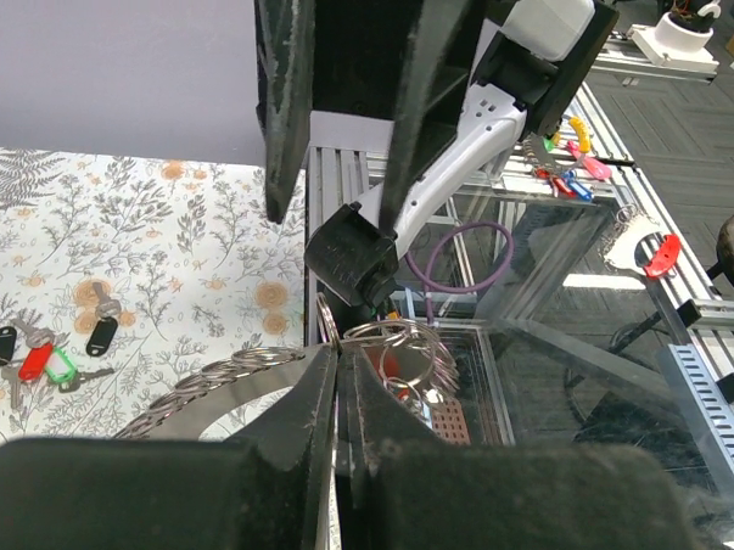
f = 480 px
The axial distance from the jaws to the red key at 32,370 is 163 millimeters.
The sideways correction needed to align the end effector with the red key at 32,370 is 310 millimeters to the left.
